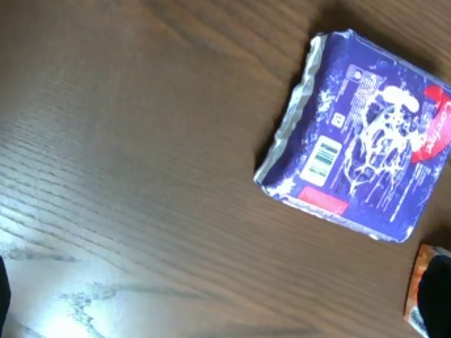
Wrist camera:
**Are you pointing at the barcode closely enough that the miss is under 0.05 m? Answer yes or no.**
No

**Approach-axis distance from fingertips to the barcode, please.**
0.185 m

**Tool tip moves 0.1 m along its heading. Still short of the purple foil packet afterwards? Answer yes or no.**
Yes

